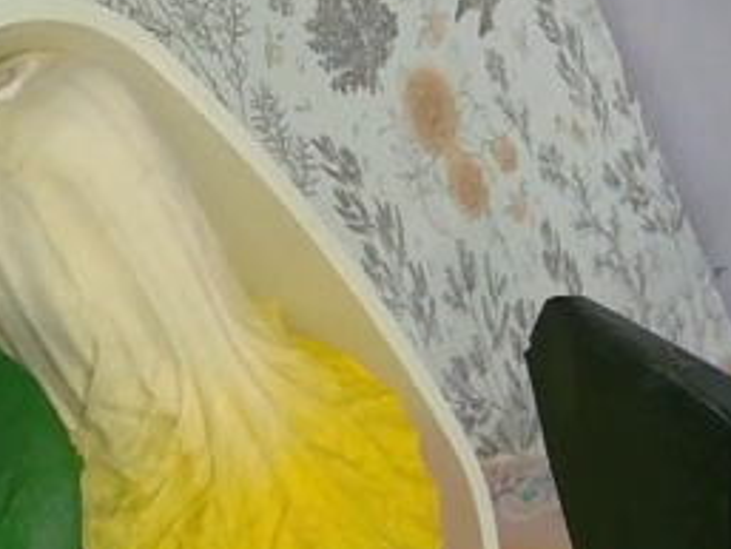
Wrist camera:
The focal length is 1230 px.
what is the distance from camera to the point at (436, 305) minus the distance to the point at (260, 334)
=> 203 mm
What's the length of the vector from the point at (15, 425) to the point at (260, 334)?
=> 92 mm
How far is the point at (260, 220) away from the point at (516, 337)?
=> 246 mm
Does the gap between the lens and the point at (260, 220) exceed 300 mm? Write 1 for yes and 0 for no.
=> 1
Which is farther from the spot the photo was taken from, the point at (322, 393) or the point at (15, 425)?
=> the point at (322, 393)
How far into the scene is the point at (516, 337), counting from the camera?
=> 603 mm
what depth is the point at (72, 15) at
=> 325 mm
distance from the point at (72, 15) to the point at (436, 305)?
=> 273 mm
